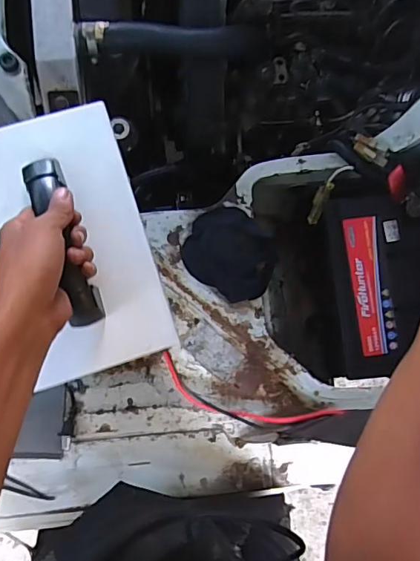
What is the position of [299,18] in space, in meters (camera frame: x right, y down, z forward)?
(0.148, -0.432, 0.793)

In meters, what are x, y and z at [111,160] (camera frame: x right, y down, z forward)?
(-0.105, -0.128, 0.509)

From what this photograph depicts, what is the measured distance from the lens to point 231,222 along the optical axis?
0.741 meters

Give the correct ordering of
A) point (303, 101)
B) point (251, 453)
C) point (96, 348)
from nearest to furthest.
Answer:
point (96, 348)
point (251, 453)
point (303, 101)

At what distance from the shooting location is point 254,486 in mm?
689

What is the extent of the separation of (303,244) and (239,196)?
0.175m

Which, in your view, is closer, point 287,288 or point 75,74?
point 75,74

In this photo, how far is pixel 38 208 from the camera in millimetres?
468

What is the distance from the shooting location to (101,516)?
49.4 centimetres

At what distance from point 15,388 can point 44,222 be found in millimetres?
142

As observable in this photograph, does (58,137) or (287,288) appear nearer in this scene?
(58,137)

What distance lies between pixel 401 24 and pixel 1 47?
25.91 inches

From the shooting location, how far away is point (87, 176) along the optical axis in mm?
509

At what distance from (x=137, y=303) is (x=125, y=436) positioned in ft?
0.900

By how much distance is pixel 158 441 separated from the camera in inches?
26.24

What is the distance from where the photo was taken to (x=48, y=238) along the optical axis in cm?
39.8

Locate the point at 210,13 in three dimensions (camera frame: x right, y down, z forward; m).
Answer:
(0.001, -0.414, 0.745)

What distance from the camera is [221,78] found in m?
0.767

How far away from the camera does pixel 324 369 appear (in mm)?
858

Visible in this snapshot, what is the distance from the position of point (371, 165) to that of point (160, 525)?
0.563 metres

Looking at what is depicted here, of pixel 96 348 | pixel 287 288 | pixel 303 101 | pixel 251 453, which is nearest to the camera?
pixel 96 348

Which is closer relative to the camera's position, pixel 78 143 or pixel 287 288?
pixel 78 143

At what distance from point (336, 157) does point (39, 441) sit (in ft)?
1.963
